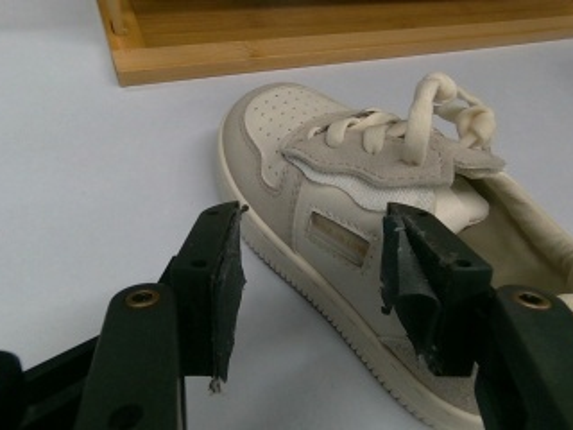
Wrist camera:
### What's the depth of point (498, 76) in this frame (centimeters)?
around 29.1 centimeters

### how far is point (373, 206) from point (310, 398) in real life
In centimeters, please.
around 7.3 centimeters

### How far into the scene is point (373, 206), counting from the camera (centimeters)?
around 11.2 centimeters

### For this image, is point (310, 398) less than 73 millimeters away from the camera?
no

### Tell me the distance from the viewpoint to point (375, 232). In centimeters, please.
around 10.1 centimeters

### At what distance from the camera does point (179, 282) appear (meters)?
around 0.072 meters

